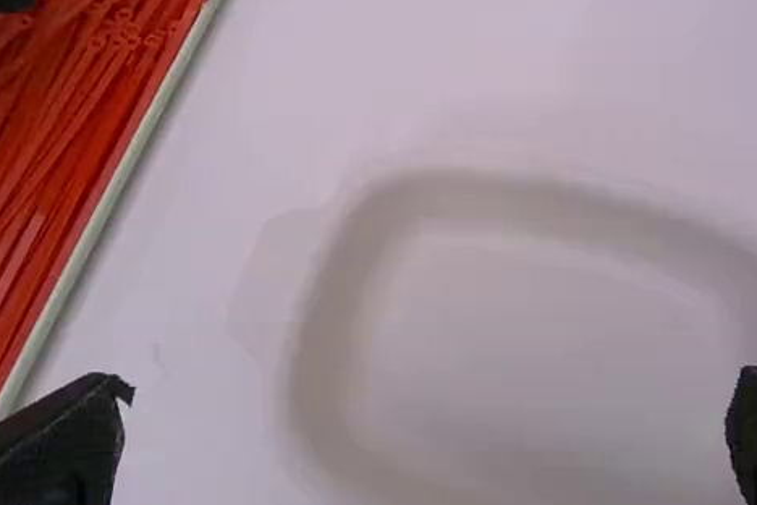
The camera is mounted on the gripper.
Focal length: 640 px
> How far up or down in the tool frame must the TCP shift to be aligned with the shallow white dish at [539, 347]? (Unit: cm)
10.5 centimeters down
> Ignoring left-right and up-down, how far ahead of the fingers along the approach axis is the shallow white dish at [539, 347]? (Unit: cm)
13.4 centimeters
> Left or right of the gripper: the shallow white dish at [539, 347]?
Right
